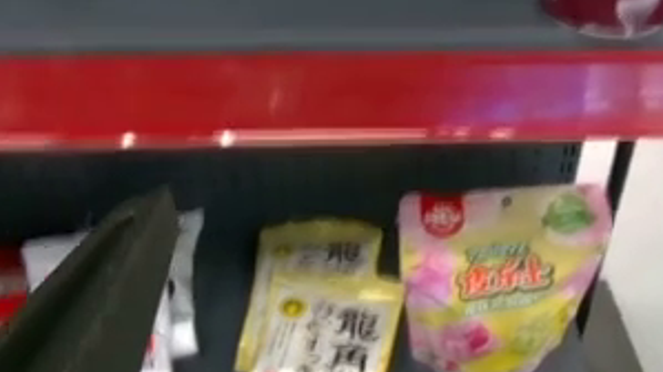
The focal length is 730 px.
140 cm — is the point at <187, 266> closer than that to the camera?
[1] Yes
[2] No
[1] Yes
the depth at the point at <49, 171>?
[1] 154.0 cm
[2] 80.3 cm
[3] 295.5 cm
[2] 80.3 cm
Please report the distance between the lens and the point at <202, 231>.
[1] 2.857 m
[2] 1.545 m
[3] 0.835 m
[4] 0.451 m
[3] 0.835 m
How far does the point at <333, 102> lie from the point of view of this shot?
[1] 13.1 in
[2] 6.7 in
[1] 13.1 in
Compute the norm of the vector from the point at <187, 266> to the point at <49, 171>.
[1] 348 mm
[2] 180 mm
[2] 180 mm
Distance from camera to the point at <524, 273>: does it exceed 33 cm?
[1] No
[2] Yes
[2] Yes
